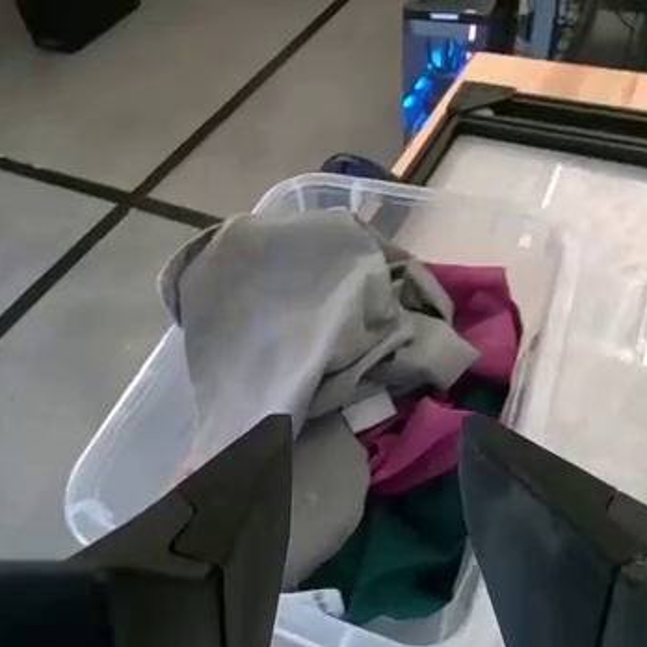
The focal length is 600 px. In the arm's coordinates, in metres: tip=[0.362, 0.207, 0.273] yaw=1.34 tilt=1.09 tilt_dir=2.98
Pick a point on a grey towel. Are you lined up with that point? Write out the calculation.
Grey towel: at (309, 307)
Where the gripper would land if lowered straight down: below the picture
Error right in the picture: about -0.036 m
Error up in the picture: about 0.154 m
Picture right, in the arm's axes = (cos(yaw), sin(yaw)) = (cos(1.34), sin(1.34)) = (0.229, 0.973)
Picture up, in the arm's axes = (-sin(yaw), cos(yaw)) = (-0.973, 0.229)
Move = error right * picture right + error up * picture up = -0.036 * (0.229, 0.973) + 0.154 * (-0.973, 0.229) = (-0.158, 0.000) m
Target = tip + move = (0.362, 0.207) + (-0.158, 0.000) = (0.204, 0.207) m
Length of the move = sqrt((-0.158)^2 + 0.000^2) = 0.158 m
Lined up (within 0.02 m)? 0.158 >= 0.02, so no
